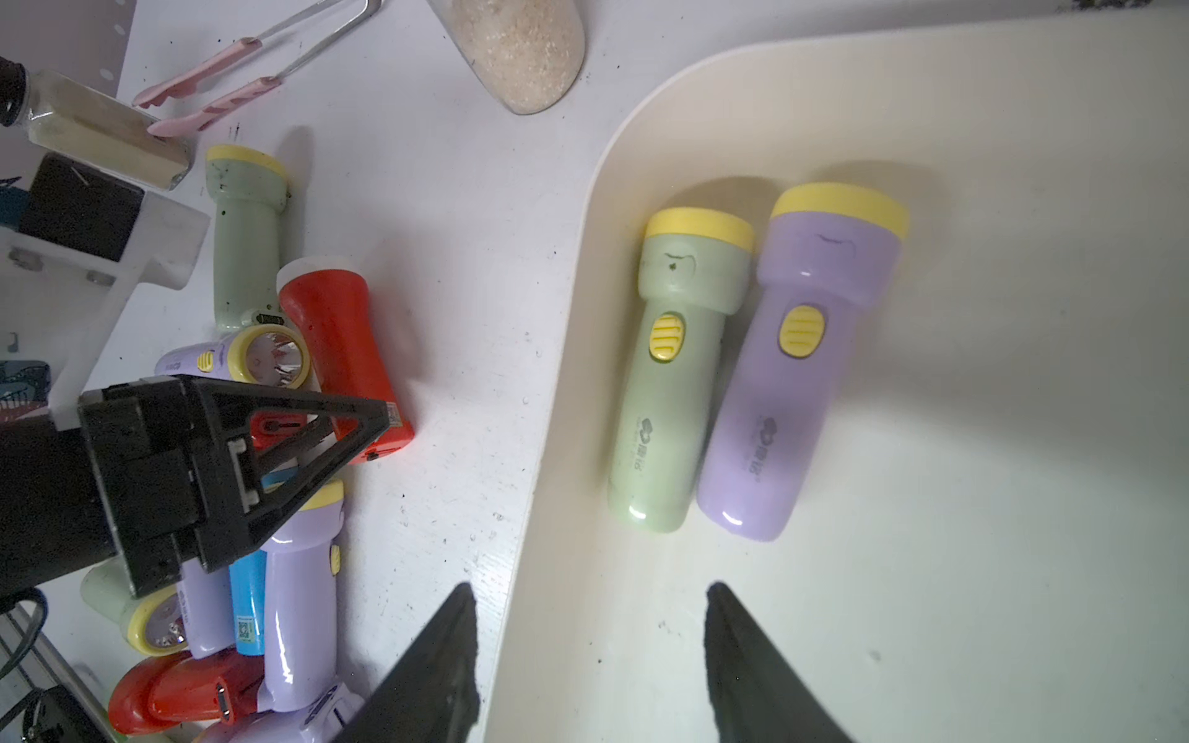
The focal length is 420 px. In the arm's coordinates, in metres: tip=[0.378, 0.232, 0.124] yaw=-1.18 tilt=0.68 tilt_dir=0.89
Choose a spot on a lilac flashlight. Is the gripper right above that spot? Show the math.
Lilac flashlight: pixel (797, 373)
Going straight down, the gripper lands at: (665, 527)
Gap right in the image ~ 0.050 m
Gap up in the image ~ 0.055 m
Image right, in the arm's axes = (cos(yaw), sin(yaw)) = (cos(-1.18), sin(-1.18)) = (0.381, -0.925)
Image up, in the arm's axes = (-sin(yaw), cos(yaw)) = (0.925, 0.381)
Move = gap right * image right + gap up * image up = 0.050 * (0.381, -0.925) + 0.055 * (0.925, 0.381) = (0.070, -0.025) m
Target = tip + move = (0.378, 0.232) + (0.070, -0.025) = (0.448, 0.207) m
Length of the move = sqrt(0.070**2 + (-0.025)**2) = 0.074 m
Lined up (within 0.02 m)? 0.074 >= 0.02, so no
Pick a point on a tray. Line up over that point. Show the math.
Tray: pixel (966, 449)
Going straight down, the gripper lands at: (665, 527)
Gap right in the image ~ 0.109 m
Gap up in the image ~ 0.031 m
Image right, in the arm's axes = (cos(yaw), sin(yaw)) = (cos(-1.18), sin(-1.18)) = (0.381, -0.925)
Image up, in the arm's axes = (-sin(yaw), cos(yaw)) = (0.925, 0.381)
Move = gap right * image right + gap up * image up = 0.109 * (0.381, -0.925) + 0.031 * (0.925, 0.381) = (0.070, -0.089) m
Target = tip + move = (0.378, 0.232) + (0.070, -0.089) = (0.448, 0.143) m
Length of the move = sqrt(0.070**2 + (-0.089)**2) = 0.113 m
Lined up already (within 0.02 m)? 0.113 >= 0.02, so no
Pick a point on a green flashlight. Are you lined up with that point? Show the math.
Green flashlight: pixel (675, 373)
Going straight down, the gripper lands at: (665, 527)
Gap right in the image ~ 0.007 m
Gap up in the image ~ 0.057 m
Image right, in the arm's axes = (cos(yaw), sin(yaw)) = (cos(-1.18), sin(-1.18)) = (0.381, -0.925)
Image up, in the arm's axes = (-sin(yaw), cos(yaw)) = (0.925, 0.381)
Move = gap right * image right + gap up * image up = 0.007 * (0.381, -0.925) + 0.057 * (0.925, 0.381) = (0.055, 0.015) m
Target = tip + move = (0.378, 0.232) + (0.055, 0.015) = (0.433, 0.247) m
Length of the move = sqrt(0.055**2 + 0.015**2) = 0.057 m
Lined up (within 0.02 m)? 0.057 >= 0.02, so no
